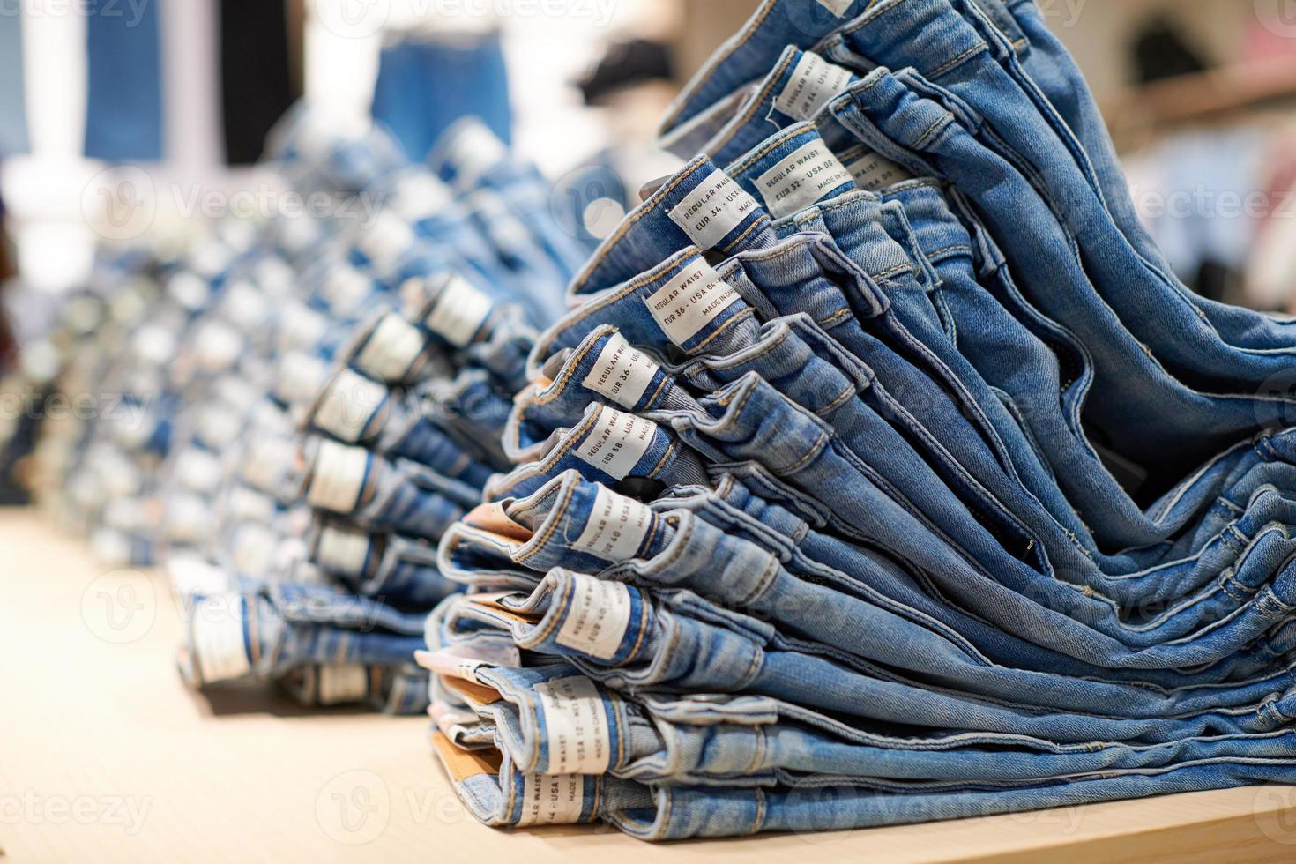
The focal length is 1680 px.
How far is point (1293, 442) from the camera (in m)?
0.779
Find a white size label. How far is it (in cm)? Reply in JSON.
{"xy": [574, 726], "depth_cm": 71.3}
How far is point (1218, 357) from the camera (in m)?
0.784
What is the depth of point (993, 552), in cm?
74.9
